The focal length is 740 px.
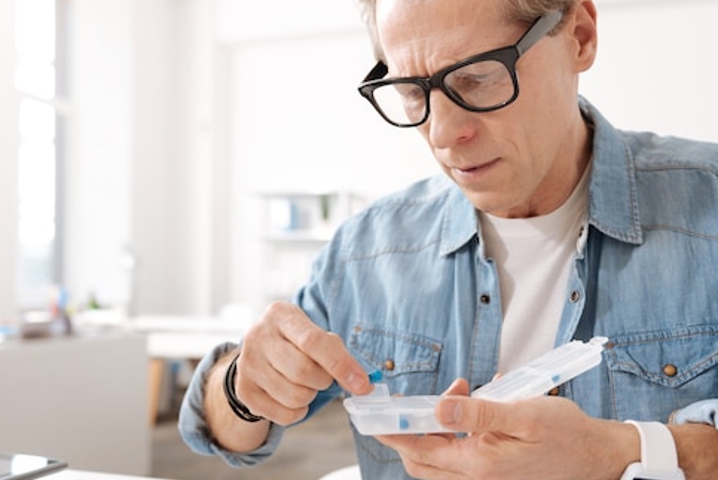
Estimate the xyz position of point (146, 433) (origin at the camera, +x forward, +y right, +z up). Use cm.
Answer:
(316, -91, -83)

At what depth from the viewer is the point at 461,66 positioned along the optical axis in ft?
3.04

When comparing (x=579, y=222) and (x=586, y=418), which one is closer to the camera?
(x=586, y=418)

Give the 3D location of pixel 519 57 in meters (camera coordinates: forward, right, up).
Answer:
(0.95, 0.21, 0.23)

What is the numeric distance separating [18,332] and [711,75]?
4622 millimetres

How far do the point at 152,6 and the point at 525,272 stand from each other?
5737 mm

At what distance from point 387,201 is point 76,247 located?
516 centimetres

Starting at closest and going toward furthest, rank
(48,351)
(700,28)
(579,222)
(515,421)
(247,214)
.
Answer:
(515,421) → (579,222) → (48,351) → (700,28) → (247,214)

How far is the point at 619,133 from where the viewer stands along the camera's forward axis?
120cm

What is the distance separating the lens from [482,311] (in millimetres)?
1121

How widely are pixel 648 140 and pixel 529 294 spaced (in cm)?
34

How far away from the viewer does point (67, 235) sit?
5.93 metres

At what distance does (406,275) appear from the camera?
1.20 meters

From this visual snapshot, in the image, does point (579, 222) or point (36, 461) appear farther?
point (579, 222)

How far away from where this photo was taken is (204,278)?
6267 millimetres

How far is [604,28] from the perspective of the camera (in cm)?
537

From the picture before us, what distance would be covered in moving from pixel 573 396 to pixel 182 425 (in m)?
0.57

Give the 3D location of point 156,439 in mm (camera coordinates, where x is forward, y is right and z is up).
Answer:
(4305, -1184, -1168)

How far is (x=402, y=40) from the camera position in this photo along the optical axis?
3.25 feet

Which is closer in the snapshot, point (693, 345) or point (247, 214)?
point (693, 345)

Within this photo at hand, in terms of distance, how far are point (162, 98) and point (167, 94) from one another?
0.08 m

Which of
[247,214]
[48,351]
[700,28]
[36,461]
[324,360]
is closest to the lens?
[324,360]

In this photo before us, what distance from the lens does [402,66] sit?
1001mm
